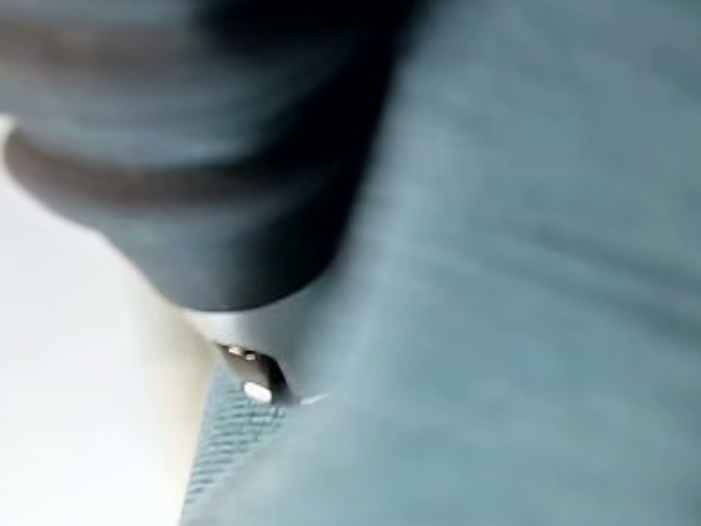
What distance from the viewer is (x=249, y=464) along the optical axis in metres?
0.07

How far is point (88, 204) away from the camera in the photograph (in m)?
0.09

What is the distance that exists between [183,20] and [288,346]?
0.06m

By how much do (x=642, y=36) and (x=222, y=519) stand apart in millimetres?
124

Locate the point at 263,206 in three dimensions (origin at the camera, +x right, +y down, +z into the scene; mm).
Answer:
(-13, -8, 84)

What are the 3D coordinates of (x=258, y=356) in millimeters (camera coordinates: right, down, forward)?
(-18, 18, 112)

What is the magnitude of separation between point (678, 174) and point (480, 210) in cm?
7.2

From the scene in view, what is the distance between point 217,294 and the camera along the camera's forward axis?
3.83 inches

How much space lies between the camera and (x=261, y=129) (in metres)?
0.08

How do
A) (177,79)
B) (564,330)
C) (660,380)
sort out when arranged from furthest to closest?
(564,330), (177,79), (660,380)

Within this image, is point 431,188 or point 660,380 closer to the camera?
point 660,380

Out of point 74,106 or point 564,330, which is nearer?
point 74,106

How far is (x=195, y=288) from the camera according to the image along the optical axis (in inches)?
3.82

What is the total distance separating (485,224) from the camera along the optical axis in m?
0.08

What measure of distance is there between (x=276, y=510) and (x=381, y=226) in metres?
0.04

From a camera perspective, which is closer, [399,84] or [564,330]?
[399,84]

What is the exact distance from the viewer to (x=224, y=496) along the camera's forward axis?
0.225 feet

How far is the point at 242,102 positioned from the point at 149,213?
0.079 ft

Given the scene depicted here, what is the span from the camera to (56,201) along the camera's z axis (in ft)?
0.29

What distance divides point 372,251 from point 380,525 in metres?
0.04

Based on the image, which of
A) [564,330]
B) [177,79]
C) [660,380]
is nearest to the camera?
[660,380]

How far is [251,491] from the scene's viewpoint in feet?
0.21

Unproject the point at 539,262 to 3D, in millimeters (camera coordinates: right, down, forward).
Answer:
(27, 0, 80)
